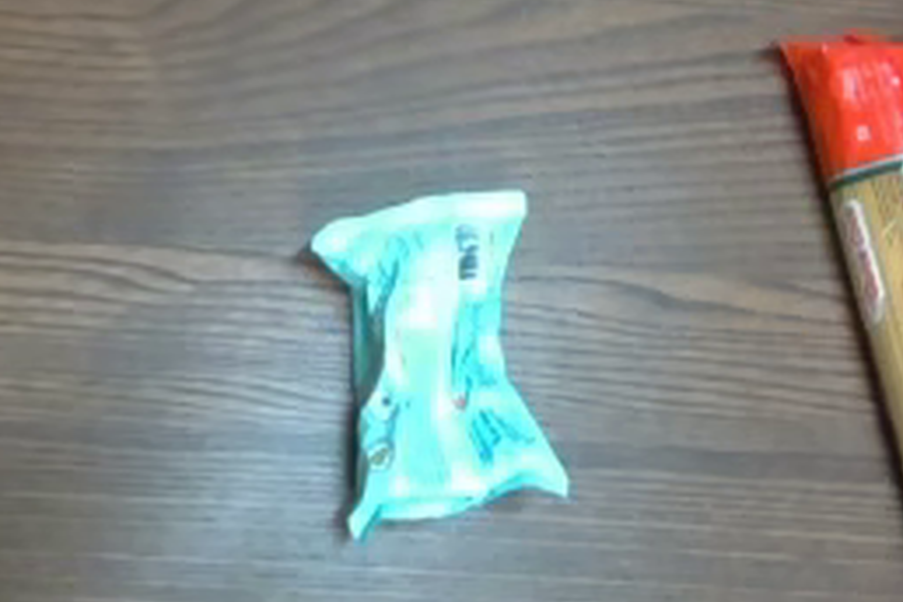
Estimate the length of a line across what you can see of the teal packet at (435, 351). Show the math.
Real size ≈ 12.1 cm
Edge pixels: (414, 199), (458, 511)
Apparent size = √((458 − 414)² + (511 − 199)²) = 315 px
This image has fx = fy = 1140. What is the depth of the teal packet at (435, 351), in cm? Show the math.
Depth = focal length × real size / apparent size = 1140 × 12.1 / 315 = 43.8 cm
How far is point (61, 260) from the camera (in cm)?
44.7
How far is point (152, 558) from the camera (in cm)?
42.8
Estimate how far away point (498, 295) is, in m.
0.461
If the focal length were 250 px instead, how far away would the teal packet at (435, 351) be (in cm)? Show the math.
Depth = focal length × real size / apparent size = 250 × 12.1 / 315 = 9.6 cm
